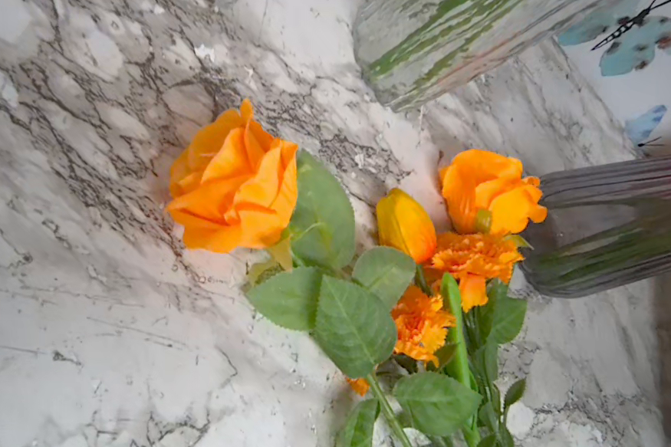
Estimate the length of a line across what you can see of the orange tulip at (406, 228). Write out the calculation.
Real size ~ 4.3 cm
Opposite edges: (377, 204), (434, 252)
Size in the image = sqrt((434 - 377)**2 + (252 - 204)**2) = 75 px
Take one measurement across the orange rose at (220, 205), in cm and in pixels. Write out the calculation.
Real size ~ 5.9 cm
Opposite edges: (185, 245), (279, 140)
Size in the image = sqrt((279 - 185)**2 + (245 - 140)**2) = 141 px
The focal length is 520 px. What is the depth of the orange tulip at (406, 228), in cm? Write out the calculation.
Distance from the camera = focal length * real size / size in the image = 520 * 4.3 / 75 = 29.8 cm
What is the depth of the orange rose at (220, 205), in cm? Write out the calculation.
Distance from the camera = focal length * real size / size in the image = 520 * 5.9 / 141 = 21.8 cm
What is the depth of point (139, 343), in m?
0.224
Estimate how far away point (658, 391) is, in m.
0.583
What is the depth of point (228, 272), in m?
0.258
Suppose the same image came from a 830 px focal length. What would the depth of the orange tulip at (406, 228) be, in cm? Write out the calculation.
Distance from the camera = focal length * real size / size in the image = 830 * 4.3 / 75 = 47.6 cm
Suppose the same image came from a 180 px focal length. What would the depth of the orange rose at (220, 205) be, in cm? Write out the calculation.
Distance from the camera = focal length * real size / size in the image = 180 * 5.9 / 141 = 7.5 cm
